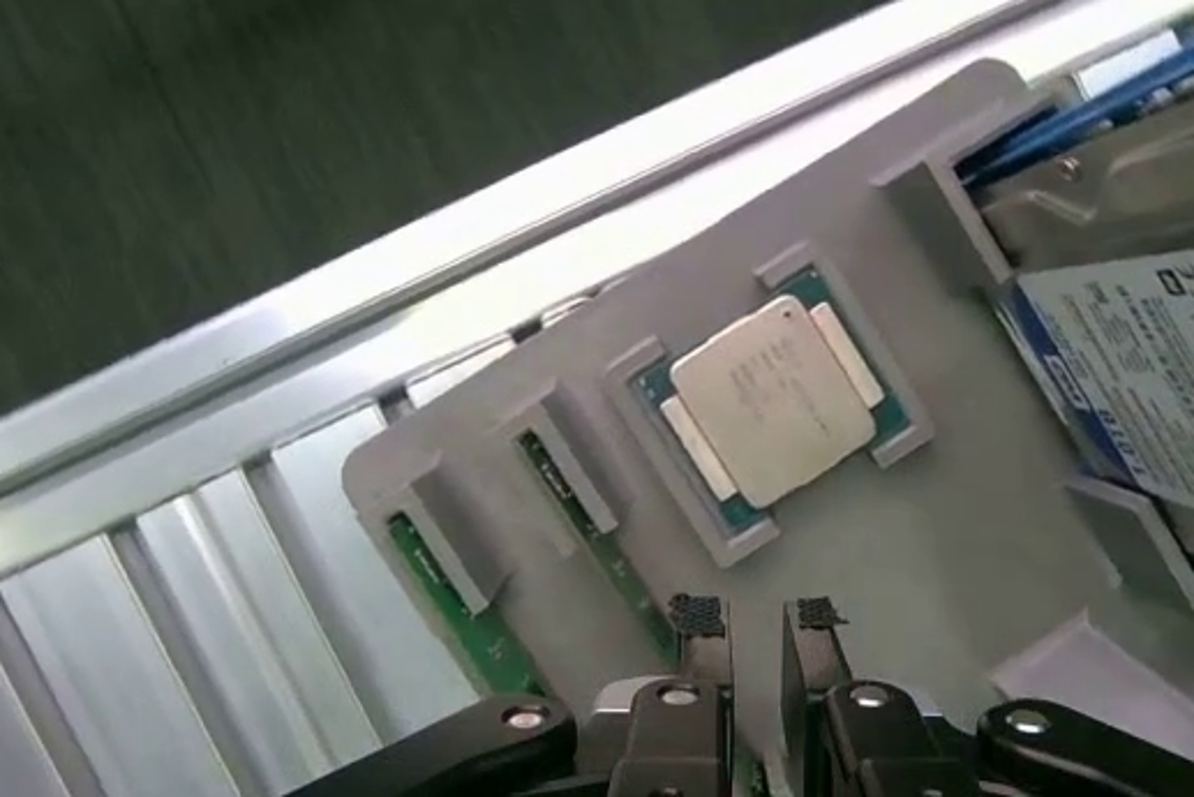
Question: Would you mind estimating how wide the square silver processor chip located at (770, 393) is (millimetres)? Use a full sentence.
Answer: The width of the square silver processor chip located at (770, 393) is 37 mm.

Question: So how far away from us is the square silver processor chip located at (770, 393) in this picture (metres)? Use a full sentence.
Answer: The camera sees the square silver processor chip located at (770, 393) at a depth of 0.224 m.

